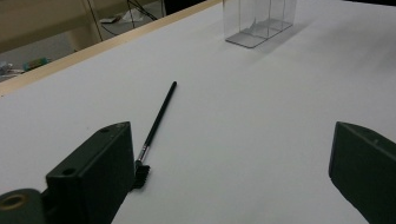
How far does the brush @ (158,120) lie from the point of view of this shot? 27.7 cm
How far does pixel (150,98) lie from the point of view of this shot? 31.7 cm
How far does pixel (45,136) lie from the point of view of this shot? 27.9 cm
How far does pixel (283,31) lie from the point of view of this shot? 43.7 cm
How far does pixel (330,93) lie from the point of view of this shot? 29.1 cm
